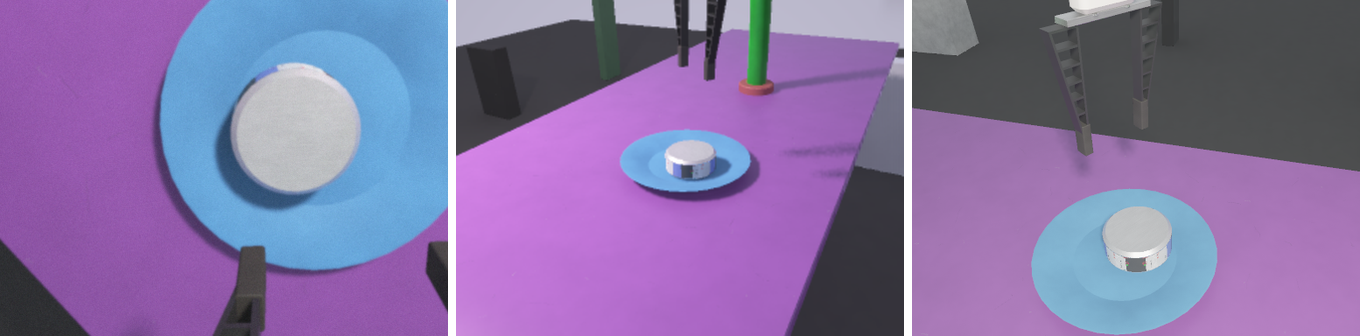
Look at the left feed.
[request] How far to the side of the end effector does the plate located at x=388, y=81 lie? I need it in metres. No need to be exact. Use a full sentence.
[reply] To be in line with the plate located at x=388, y=81, the fingertips should slide 0.05 metres to the right.
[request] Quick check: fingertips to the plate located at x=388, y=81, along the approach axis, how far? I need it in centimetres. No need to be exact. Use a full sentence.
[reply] Counting only the direction the gripper points, the plate located at x=388, y=81 is ahead of the jaw tips by 17 centimetres.
